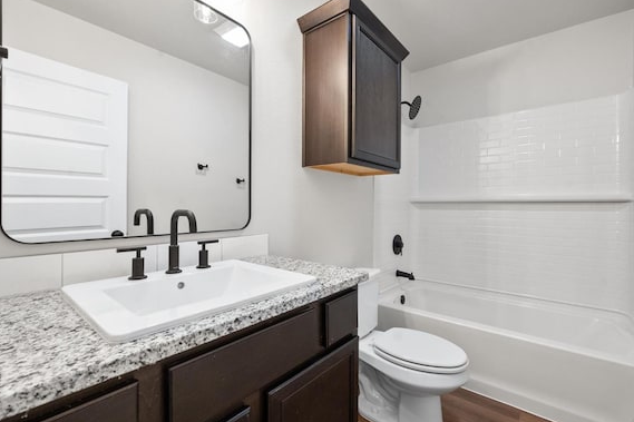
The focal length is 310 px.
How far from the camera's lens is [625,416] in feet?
4.84

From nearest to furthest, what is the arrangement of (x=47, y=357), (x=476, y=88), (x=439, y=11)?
(x=47, y=357), (x=439, y=11), (x=476, y=88)

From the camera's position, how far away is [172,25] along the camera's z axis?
1.23 meters

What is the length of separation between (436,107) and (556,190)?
48.1 inches

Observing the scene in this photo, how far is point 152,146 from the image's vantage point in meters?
1.15

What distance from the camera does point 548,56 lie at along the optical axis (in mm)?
2324

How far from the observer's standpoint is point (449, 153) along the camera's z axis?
2786mm

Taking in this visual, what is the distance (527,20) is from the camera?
2.16 meters

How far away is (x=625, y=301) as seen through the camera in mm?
2014

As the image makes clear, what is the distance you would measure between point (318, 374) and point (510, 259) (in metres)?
2.19

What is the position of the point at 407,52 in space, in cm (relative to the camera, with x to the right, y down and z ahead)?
(58, -102, 197)

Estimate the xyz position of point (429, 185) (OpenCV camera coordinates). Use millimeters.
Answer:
(1082, -243, 2914)

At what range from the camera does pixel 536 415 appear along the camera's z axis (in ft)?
5.56

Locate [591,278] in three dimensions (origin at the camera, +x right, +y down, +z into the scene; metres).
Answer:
(1.95, 0.48, 2.13)

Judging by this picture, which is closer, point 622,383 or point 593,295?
point 622,383

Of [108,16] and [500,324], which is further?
[500,324]

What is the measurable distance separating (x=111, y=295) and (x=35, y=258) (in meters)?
0.25

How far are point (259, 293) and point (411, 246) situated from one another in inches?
94.5

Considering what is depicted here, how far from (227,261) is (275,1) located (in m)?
1.36

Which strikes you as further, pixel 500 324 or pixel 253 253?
pixel 500 324

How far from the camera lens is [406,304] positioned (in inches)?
102

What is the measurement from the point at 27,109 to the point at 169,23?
61cm

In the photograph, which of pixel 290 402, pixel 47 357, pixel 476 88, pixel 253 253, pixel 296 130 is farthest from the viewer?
pixel 476 88
